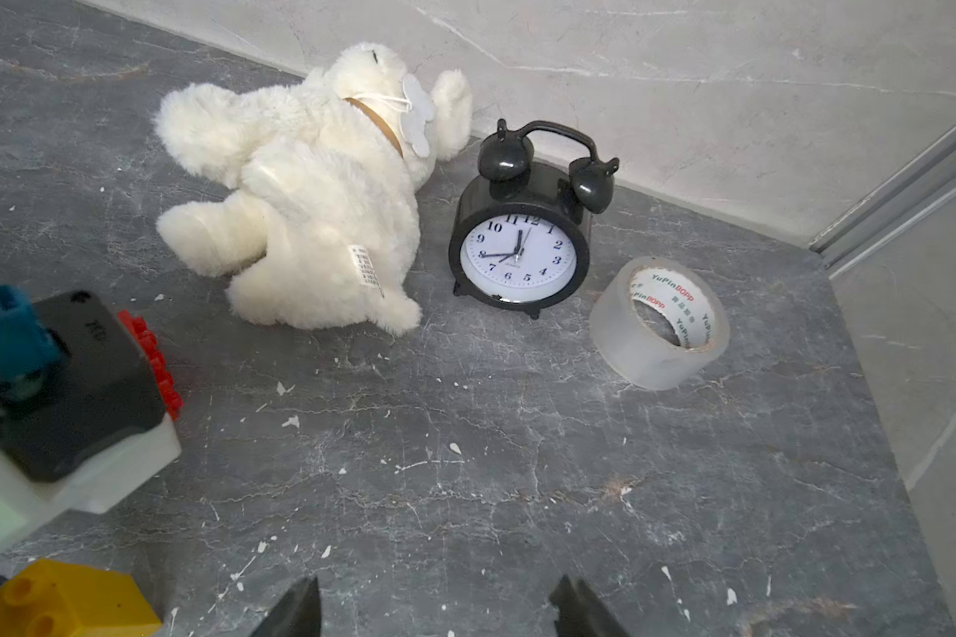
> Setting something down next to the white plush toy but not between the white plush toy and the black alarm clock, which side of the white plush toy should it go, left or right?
left
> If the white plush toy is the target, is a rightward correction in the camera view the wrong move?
yes
